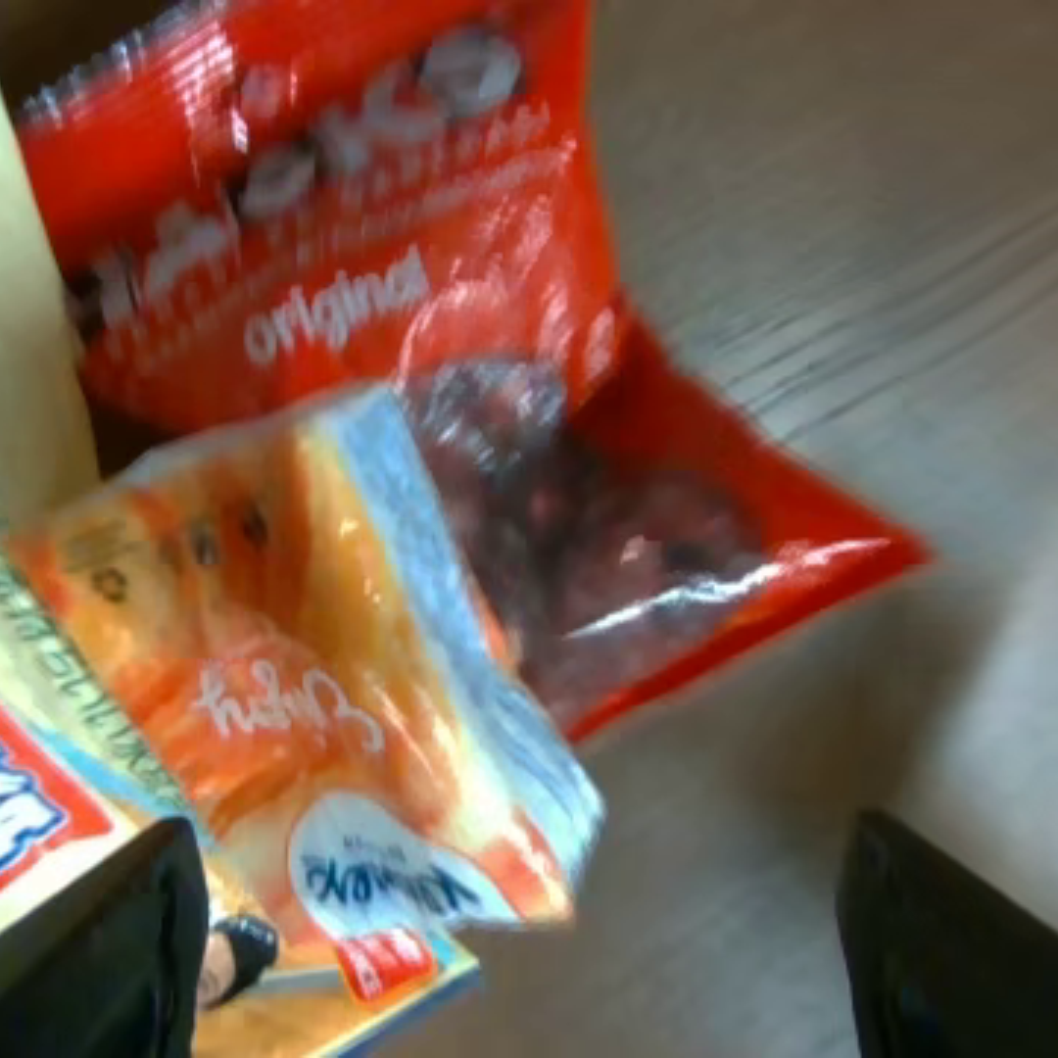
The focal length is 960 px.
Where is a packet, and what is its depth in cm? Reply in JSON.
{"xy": [248, 577], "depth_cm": 11.3}
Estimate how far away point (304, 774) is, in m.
0.131
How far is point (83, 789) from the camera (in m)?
0.162
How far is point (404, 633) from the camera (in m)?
0.115
